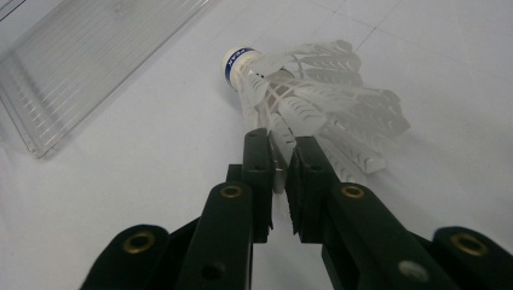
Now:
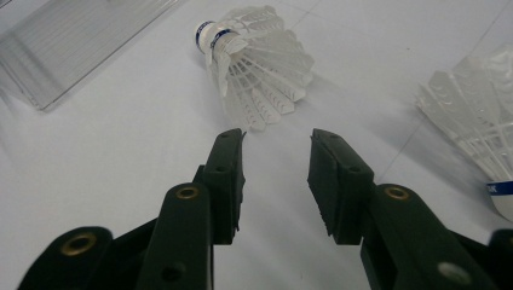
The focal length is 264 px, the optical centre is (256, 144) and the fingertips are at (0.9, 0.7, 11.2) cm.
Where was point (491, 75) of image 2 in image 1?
out of view
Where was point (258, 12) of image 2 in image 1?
[322, 46]
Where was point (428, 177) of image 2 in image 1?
out of view
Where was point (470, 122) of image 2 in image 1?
out of view
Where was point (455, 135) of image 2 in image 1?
out of view
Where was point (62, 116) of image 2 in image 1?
[63, 165]
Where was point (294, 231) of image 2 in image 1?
out of view
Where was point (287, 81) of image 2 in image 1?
[358, 143]
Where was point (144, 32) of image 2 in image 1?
[159, 53]
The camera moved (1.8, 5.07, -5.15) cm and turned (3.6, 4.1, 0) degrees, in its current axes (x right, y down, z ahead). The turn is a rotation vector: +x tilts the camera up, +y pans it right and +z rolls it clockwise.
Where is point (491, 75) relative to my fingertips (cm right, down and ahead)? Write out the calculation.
Match in image 1: out of view, so can't triangulate
Depth by eye ≈ 11.2 cm
Right of the camera = (x - centre x) × depth / focal length = (491 - 256) × 11.2 / 264 = 10.0 cm
Down from the camera = (y - centre y) × depth / focal length = (75 - 144) × 11.2 / 264 = -2.9 cm
Offset = (right, down, depth) - fingertips = (10.0, -2.9, 11.2) - (0.9, 0.7, 11.2) = (9.1, -3.6, 0.0) cm
Between the fingers? no
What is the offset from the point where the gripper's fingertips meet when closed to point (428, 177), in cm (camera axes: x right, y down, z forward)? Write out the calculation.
Match in image 1: out of view, so can't triangulate
Depth by eye ≈ 14.6 cm
Right of the camera ≈ 9.7 cm
Down from the camera ≈ 1.8 cm
Offset = (right, down, depth) - fingertips = (9.7, 1.8, 14.6) - (0.9, 0.7, 11.2) = (8.8, 1.1, 3.4) cm
Between the fingers? no
